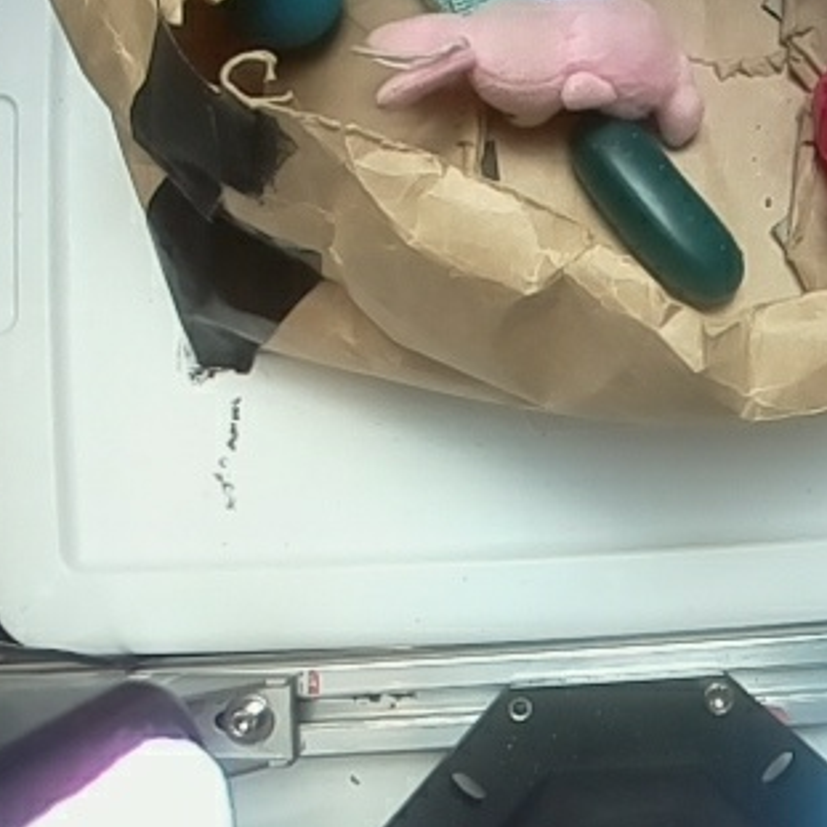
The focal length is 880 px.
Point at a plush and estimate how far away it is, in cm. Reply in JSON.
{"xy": [549, 57], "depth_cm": 25.5}
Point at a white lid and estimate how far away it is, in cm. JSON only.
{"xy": [583, 538], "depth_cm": 28.4}
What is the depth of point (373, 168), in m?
0.167
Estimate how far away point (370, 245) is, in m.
0.179
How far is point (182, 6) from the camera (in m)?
0.169
